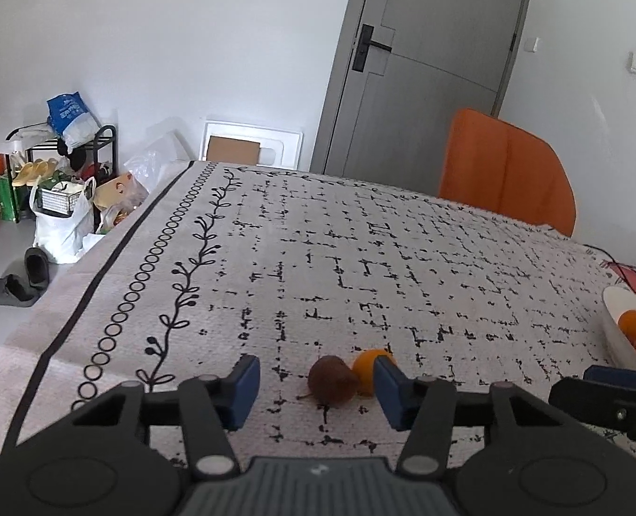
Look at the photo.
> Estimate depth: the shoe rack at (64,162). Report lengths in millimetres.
Approx. 1338 mm
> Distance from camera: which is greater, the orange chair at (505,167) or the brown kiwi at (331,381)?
The orange chair
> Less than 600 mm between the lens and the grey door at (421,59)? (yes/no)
No
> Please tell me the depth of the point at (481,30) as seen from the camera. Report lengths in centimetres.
Approx. 133.8 cm
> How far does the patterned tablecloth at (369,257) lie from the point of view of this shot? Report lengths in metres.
Approx. 0.303 m
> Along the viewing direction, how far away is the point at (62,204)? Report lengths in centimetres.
Approx. 118.2 cm
